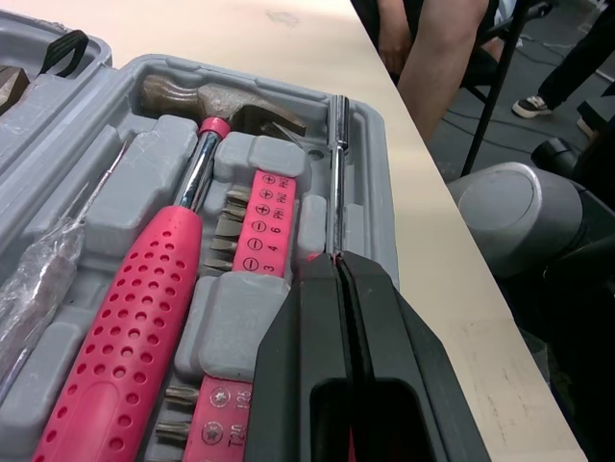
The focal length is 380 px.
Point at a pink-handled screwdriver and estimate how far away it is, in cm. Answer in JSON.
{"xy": [97, 423], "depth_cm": 8.0}
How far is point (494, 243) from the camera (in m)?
0.283
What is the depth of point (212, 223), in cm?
13.0
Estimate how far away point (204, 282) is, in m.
0.111
